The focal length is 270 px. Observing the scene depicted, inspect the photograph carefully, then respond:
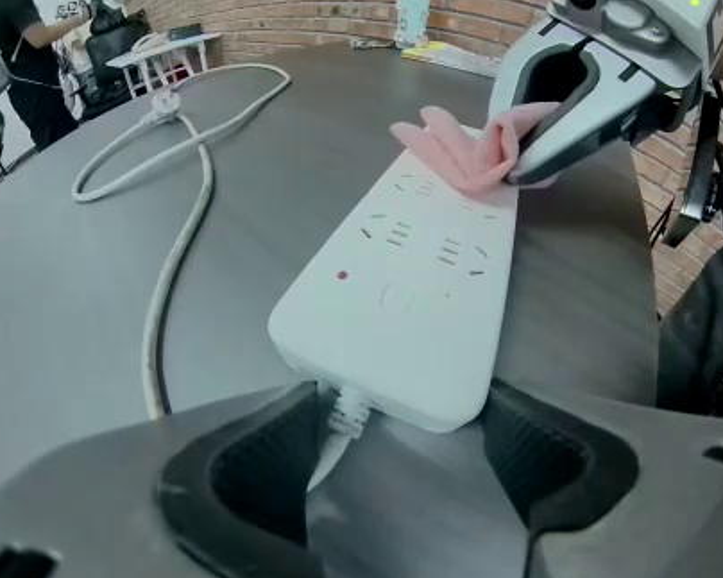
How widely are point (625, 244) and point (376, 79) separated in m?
0.427

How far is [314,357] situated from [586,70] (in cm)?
21.1

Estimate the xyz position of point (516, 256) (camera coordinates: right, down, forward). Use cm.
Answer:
(9.8, -1.9, 15.4)

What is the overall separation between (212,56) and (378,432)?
224.9cm

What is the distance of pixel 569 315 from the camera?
12.8 cm

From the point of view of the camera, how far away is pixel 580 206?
182mm

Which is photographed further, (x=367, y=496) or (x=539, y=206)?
(x=539, y=206)

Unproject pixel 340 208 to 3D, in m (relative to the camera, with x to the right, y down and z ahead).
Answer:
(-0.015, -0.055, 0.181)

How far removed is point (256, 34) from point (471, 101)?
4.583ft

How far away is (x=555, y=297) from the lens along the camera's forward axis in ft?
0.443

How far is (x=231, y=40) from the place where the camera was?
1130 millimetres

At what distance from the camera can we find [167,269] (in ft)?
0.489

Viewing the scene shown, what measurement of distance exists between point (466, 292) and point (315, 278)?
60 mm

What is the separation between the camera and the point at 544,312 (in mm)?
131

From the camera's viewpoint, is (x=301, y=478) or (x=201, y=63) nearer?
(x=301, y=478)

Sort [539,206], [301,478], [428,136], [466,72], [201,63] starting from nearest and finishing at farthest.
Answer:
[301,478], [428,136], [539,206], [466,72], [201,63]

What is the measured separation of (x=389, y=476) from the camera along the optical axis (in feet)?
0.316

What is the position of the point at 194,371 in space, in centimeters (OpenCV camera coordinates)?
(-8.0, 4.0, 12.2)

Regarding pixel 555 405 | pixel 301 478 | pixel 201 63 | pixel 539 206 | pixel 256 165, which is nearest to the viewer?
pixel 555 405

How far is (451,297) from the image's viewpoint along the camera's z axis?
10.1 cm

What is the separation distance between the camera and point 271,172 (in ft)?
0.685

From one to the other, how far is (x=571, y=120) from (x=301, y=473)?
202mm

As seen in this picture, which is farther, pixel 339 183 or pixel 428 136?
pixel 339 183
